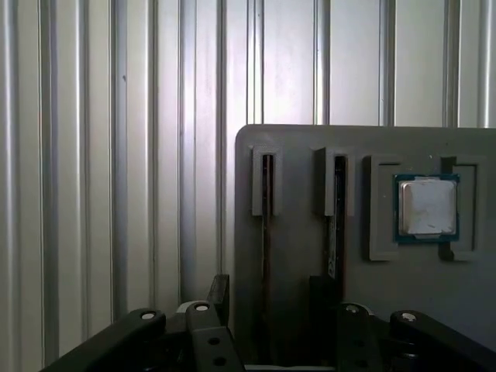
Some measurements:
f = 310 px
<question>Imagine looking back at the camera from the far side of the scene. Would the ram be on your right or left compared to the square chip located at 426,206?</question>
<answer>Right</answer>
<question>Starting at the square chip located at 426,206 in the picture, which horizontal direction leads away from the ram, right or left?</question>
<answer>Right</answer>
